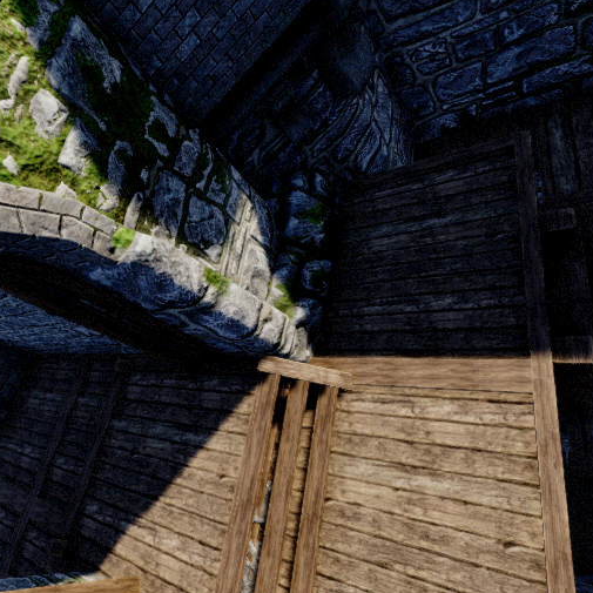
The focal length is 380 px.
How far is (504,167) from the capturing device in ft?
15.4

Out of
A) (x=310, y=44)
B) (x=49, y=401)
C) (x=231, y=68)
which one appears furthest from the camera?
(x=49, y=401)

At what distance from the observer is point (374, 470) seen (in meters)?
3.86

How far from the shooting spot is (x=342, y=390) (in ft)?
14.6

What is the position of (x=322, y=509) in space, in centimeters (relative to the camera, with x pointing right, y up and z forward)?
(25, -220, 385)

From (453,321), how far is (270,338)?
1987mm

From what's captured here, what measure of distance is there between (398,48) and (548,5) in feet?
6.85

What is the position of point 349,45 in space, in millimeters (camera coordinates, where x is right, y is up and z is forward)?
(622, 3046, 4705)

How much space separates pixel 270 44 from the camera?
3.95 meters

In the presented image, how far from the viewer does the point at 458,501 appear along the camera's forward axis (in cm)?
341

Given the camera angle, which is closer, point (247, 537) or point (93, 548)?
point (247, 537)

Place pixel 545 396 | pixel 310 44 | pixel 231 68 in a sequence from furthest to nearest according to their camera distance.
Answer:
pixel 310 44 > pixel 231 68 > pixel 545 396

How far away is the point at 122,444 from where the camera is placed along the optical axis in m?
5.13

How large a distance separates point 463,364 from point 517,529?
1.42 m

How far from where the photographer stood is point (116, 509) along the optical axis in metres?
4.66

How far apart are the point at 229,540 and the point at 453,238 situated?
413cm

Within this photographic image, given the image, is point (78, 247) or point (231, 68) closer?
point (78, 247)

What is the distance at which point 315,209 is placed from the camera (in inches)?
205

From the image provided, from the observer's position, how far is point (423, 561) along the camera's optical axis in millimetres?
3321

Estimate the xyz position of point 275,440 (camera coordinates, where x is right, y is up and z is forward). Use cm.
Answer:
(-27, -178, 457)

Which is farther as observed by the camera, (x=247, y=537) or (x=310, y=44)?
(x=310, y=44)

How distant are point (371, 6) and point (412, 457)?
6568 millimetres

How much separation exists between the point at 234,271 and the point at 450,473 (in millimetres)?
2907
